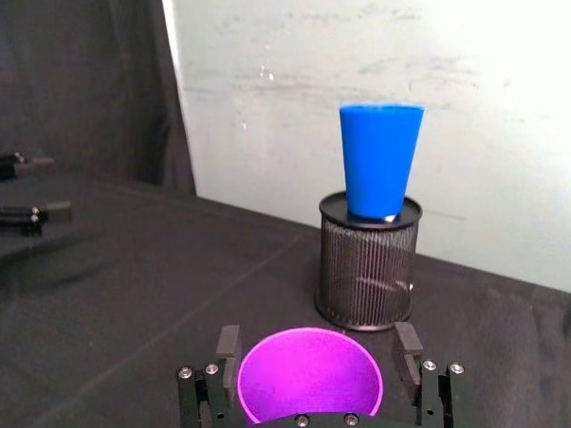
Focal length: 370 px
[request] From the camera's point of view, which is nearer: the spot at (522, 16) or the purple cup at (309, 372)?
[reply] The purple cup at (309, 372).
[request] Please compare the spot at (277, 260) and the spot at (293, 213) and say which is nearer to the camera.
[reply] The spot at (277, 260).
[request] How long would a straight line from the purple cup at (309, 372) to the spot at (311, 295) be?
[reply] ~16.6 centimeters.
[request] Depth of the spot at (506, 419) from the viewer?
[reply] ~23.2 centimeters.
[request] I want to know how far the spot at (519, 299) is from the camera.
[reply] ~35.1 centimeters.
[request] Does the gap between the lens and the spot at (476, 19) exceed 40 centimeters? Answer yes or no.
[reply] Yes.
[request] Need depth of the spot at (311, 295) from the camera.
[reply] ~36.2 centimeters.
